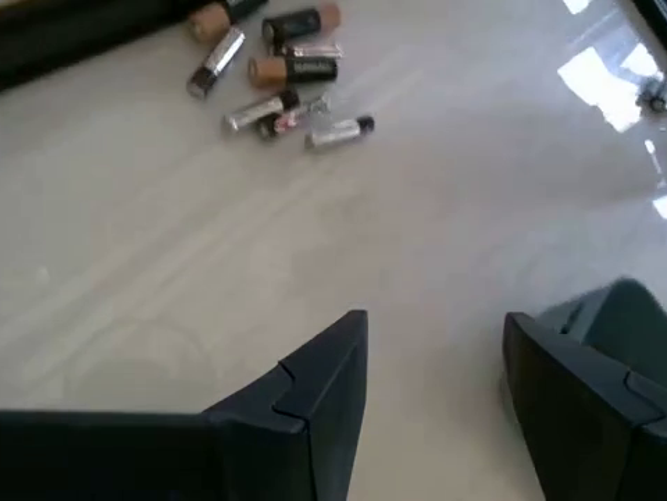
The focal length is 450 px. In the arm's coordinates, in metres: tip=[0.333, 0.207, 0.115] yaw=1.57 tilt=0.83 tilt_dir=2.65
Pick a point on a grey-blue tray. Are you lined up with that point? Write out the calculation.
Grey-blue tray: at (637, 347)
Spot straight below the gripper: (289, 375)
Error right in the picture ~ 0.219 m
Error up in the picture ~ 0.025 m
Picture right, in the arm's axes = (cos(yaw), sin(yaw)) = (cos(1.57), sin(1.57)) = (0.001, 1.000)
Picture up, in the arm's axes = (-sin(yaw), cos(yaw)) = (-1.000, 0.001)
Move = error right * picture right + error up * picture up = 0.219 * (0.001, 1.000) + 0.025 * (-1.000, 0.001) = (-0.025, 0.219) m
Goal = tip + move = (0.333, 0.207) + (-0.025, 0.219) = (0.308, 0.426) m
Length of the move = sqrt((-0.025)**2 + 0.219**2) = 0.220 m
Lined up (within 0.02 m)? 0.220 >= 0.02, so no
